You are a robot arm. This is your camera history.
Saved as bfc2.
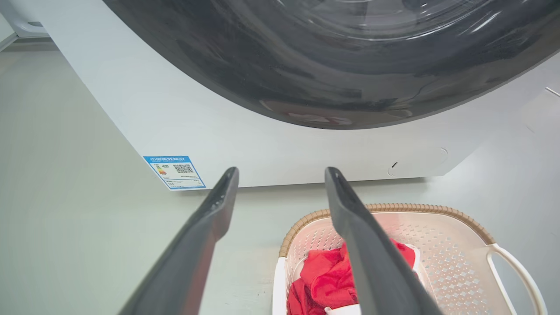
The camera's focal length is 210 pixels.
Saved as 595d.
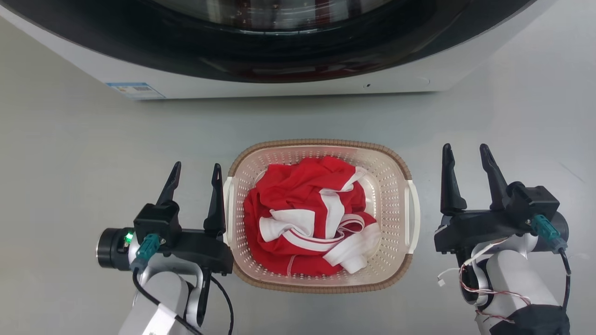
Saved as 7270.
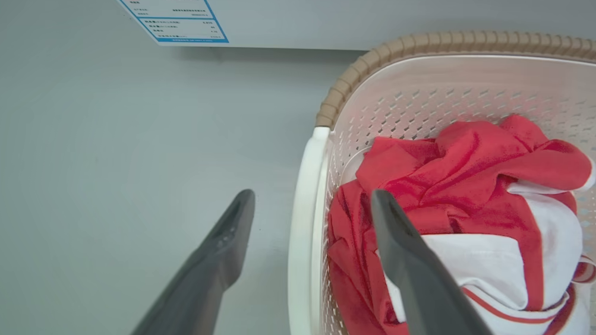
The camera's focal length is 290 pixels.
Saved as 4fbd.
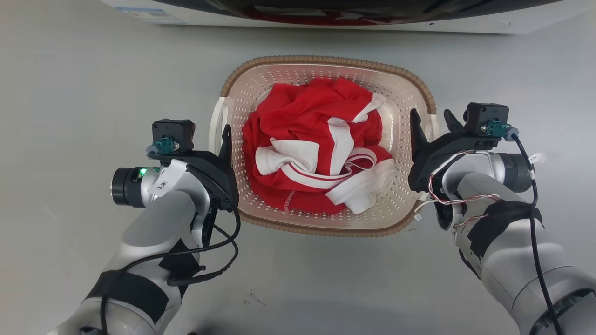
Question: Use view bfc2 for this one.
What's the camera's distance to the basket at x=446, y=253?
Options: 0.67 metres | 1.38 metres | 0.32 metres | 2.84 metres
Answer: 0.32 metres

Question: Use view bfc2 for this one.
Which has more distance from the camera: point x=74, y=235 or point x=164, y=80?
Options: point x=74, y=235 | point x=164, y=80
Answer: point x=74, y=235

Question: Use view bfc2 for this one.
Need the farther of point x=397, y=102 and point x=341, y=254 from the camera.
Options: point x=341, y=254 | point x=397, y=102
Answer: point x=341, y=254

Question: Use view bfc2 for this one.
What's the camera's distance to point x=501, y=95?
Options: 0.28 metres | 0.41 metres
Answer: 0.28 metres

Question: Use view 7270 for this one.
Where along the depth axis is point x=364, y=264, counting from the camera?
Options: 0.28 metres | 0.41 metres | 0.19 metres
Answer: 0.19 metres

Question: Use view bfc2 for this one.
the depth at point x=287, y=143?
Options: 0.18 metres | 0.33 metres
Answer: 0.33 metres

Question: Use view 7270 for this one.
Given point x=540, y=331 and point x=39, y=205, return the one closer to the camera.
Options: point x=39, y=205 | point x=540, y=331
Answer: point x=540, y=331

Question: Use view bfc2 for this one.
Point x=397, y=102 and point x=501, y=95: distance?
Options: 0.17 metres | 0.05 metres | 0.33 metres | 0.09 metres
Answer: 0.17 metres

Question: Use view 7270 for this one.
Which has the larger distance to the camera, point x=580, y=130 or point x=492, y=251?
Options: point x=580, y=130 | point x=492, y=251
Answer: point x=580, y=130

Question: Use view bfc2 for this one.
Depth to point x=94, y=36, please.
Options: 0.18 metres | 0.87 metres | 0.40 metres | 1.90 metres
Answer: 0.18 metres

